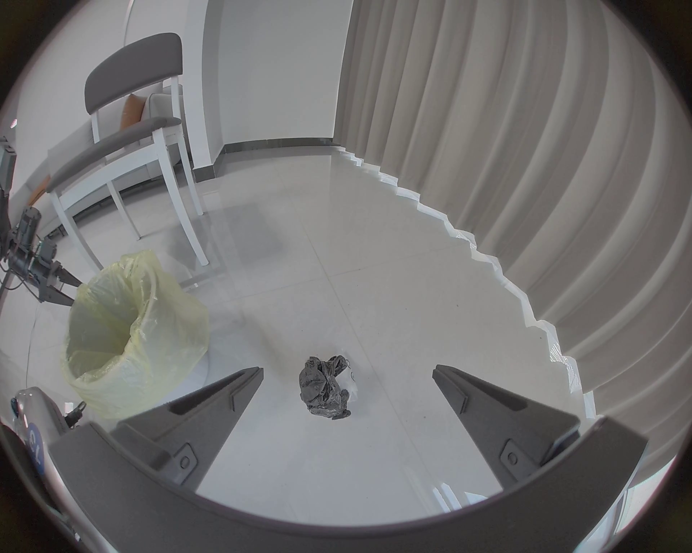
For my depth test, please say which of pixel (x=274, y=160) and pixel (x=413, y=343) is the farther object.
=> pixel (x=274, y=160)
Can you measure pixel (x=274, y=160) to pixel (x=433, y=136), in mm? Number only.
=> 1218
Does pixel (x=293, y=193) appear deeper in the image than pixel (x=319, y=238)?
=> yes
